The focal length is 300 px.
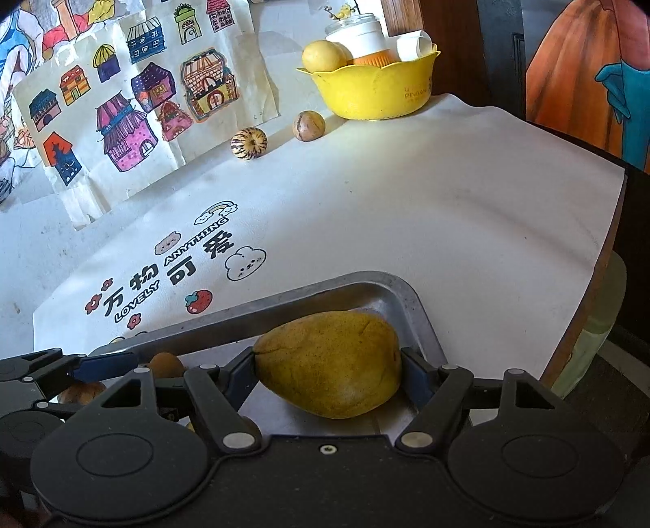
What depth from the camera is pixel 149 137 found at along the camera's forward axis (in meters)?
0.343

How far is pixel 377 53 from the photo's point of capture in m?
0.331

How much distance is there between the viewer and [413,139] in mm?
344

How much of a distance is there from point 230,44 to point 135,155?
0.705 ft

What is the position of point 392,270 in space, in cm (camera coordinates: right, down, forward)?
(4.7, -0.8, 21.9)

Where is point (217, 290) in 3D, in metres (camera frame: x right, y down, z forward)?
(-0.095, 0.008, 0.252)

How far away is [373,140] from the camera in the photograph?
36.3 centimetres

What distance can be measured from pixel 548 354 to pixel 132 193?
0.498 metres

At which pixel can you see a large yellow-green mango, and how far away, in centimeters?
(329, 361), 11.2 centimeters

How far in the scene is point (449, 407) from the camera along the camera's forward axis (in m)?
0.069

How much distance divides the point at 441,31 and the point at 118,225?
0.631 meters

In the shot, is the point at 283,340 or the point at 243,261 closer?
the point at 283,340

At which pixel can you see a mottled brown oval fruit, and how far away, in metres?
(309,125), 0.390 metres

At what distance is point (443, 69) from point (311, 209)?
0.405 meters

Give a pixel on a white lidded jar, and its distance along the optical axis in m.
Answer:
[360, 35], 0.311 m

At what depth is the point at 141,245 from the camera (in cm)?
34.2

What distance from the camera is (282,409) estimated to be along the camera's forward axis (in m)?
0.168

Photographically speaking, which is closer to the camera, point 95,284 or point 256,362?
point 256,362

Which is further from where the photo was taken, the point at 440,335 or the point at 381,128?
the point at 381,128

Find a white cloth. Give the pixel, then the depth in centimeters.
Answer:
(406, 211), 25.8 centimeters

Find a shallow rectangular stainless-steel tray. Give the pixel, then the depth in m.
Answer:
[410,301], 0.176 m

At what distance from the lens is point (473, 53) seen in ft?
1.459

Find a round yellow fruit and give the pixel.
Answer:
(322, 57)
